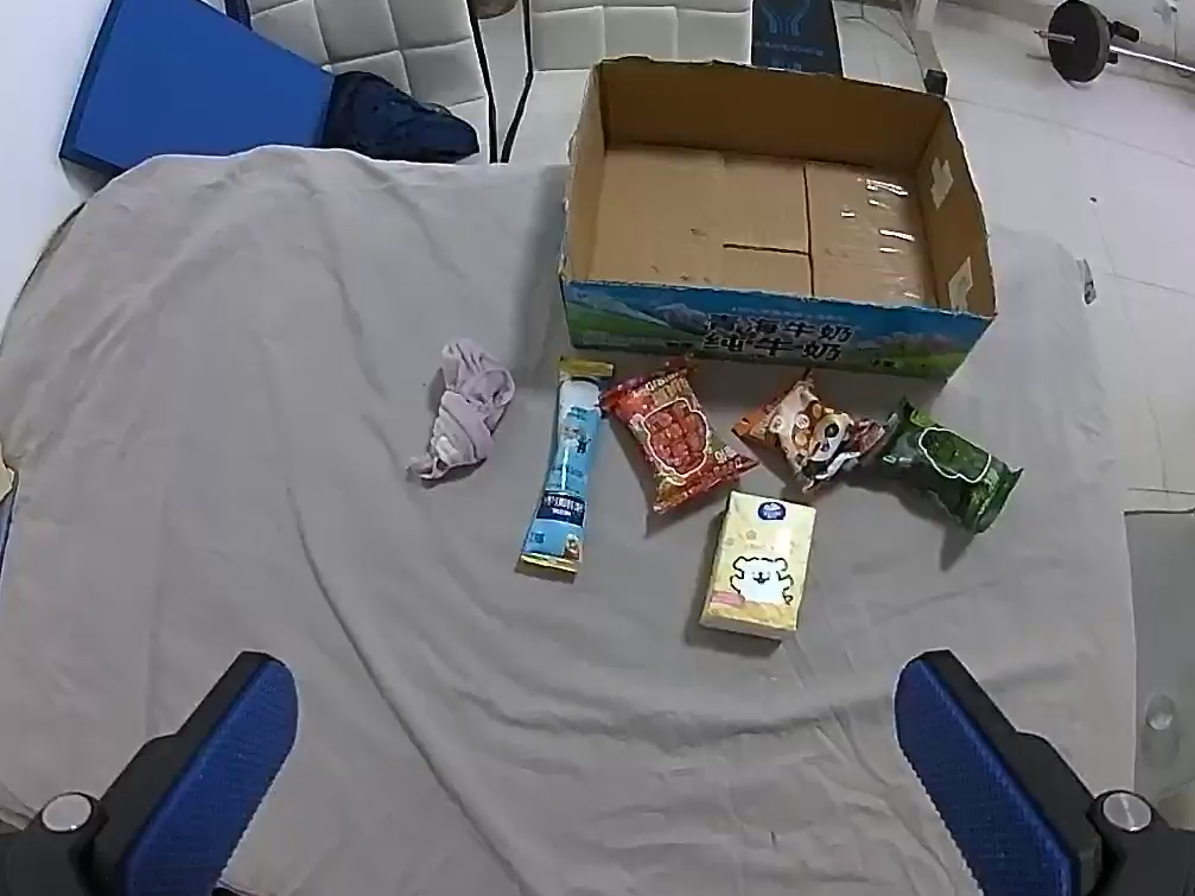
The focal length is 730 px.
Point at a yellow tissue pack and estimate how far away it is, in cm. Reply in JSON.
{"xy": [755, 569], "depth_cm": 47.9}
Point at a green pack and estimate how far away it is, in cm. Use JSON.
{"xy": [951, 466], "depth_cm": 50.1}
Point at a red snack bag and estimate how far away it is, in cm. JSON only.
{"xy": [668, 437], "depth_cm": 54.4}
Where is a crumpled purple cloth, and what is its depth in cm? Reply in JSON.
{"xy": [463, 408], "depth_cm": 54.8}
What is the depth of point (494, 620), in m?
0.510
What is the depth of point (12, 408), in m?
0.590
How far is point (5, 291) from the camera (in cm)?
62.6
